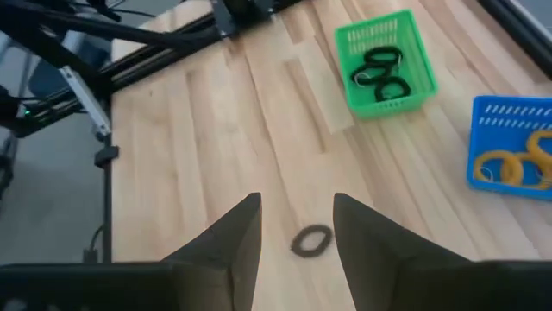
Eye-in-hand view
State whether the blue basket at <506, 117> appears left or right of the gripper.

right

Does the end effector need a leftward or rightward shift to align with the green basket at <392, 29>?

right

Tell me the along-axis distance from the gripper's tips to the blue basket at <506, 117>.

roughly 24.8 cm

How far is the green basket at <392, 29> beyond where the jaws currently end, along the gripper axis?

roughly 38.8 cm

